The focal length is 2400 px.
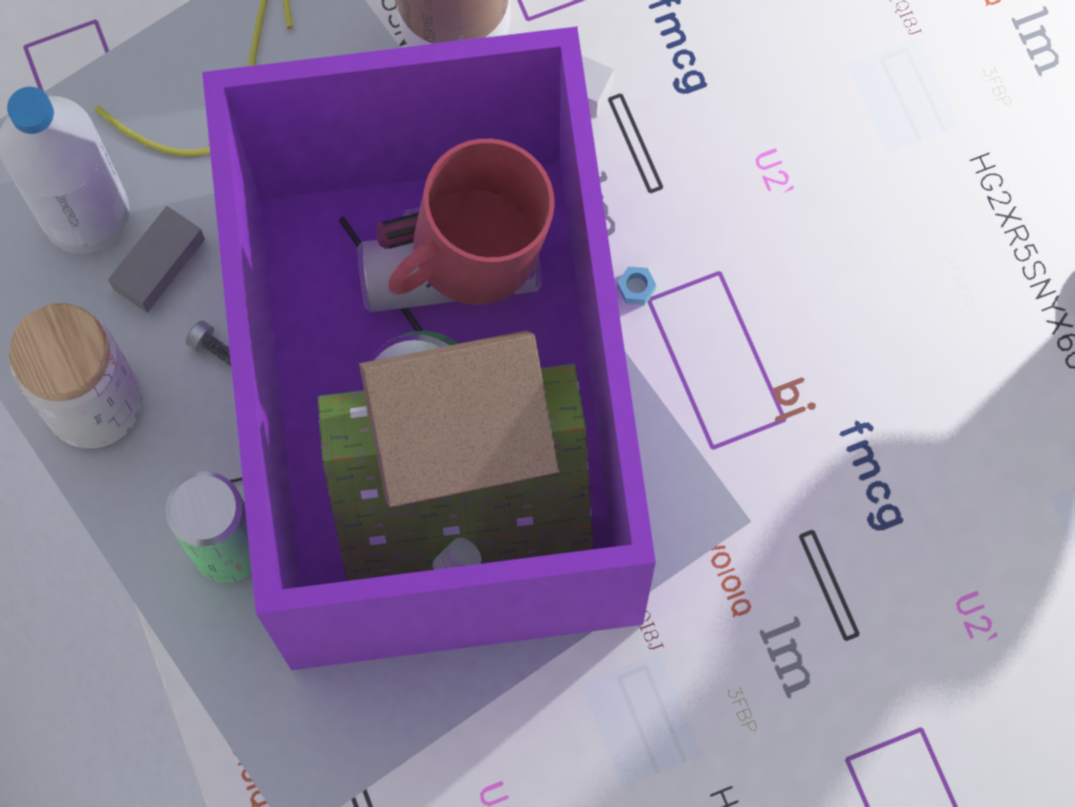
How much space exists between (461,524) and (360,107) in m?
0.305

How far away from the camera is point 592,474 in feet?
5.885

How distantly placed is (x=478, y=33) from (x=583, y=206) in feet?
0.897

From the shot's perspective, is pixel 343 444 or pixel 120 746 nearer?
pixel 343 444

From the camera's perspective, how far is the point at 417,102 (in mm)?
1714

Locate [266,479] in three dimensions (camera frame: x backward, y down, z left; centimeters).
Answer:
(-159.5, 5.0, 18.0)

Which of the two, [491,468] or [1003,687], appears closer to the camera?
[491,468]

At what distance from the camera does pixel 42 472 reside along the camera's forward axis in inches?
98.95

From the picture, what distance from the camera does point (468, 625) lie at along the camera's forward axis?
1679 mm

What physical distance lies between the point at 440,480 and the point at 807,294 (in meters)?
0.383

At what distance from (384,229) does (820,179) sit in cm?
37.6

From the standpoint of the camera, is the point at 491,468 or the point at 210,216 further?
the point at 210,216

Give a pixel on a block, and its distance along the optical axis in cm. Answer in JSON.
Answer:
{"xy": [157, 259], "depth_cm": 181.9}

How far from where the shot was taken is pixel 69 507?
250.3 cm

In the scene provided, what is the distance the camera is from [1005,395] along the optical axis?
181.2 cm

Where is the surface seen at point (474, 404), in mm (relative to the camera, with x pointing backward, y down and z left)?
(-1597, 1, 42)

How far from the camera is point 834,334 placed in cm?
182.7

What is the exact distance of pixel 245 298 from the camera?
1613mm
